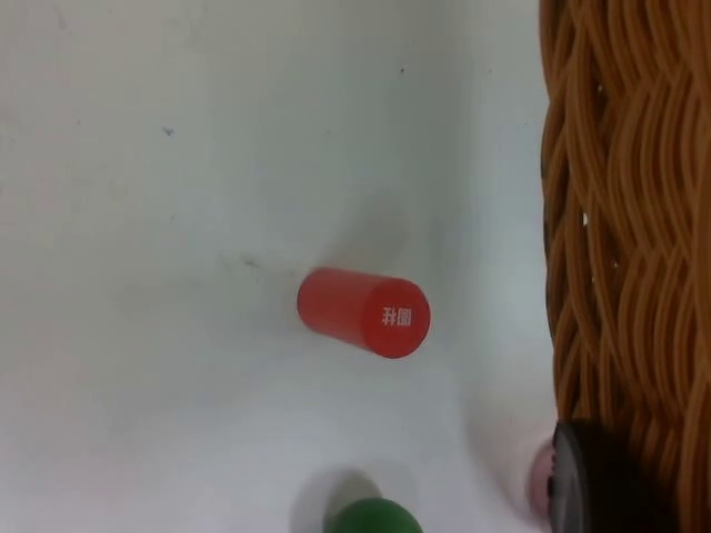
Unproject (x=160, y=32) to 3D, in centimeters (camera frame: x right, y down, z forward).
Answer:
(-7.4, -9.1, 25.5)

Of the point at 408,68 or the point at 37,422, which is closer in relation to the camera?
the point at 37,422

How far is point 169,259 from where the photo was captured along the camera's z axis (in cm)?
26.0

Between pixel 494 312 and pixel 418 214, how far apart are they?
0.064 metres

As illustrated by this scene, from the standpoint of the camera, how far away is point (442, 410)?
12.64 inches

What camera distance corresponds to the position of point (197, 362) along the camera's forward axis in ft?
0.876

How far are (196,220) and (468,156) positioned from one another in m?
0.131

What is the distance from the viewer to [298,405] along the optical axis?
287mm

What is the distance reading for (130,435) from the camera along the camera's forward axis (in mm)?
257

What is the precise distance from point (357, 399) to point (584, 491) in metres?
0.191

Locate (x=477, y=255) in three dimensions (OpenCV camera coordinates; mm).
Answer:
(56, -11, 325)

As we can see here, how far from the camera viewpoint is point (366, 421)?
0.303 meters

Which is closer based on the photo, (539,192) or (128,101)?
(128,101)

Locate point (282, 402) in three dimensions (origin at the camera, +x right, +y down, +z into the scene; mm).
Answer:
(-32, 52, 284)

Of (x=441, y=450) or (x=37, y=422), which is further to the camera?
(x=441, y=450)

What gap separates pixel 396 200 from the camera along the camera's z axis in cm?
30.4

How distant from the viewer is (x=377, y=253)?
30.1cm

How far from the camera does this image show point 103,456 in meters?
0.253

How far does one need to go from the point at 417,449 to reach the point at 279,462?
0.068 meters

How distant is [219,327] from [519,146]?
0.169 m

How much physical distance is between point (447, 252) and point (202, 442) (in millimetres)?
137
